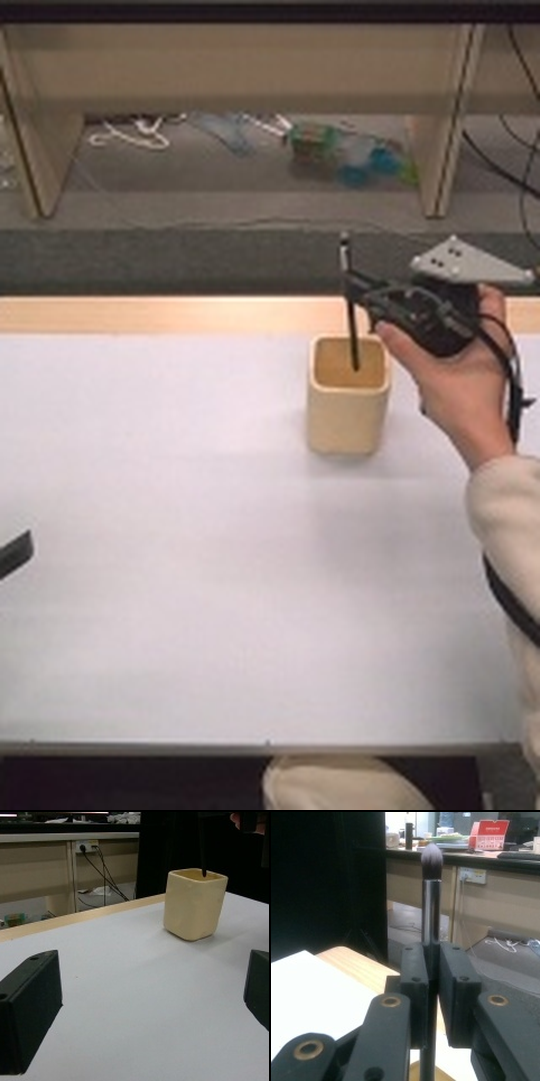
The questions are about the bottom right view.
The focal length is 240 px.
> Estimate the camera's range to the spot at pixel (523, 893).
135 cm
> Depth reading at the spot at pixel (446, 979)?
8 cm
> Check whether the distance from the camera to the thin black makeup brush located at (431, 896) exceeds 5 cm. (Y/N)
Y
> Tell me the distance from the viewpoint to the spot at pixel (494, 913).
151 cm
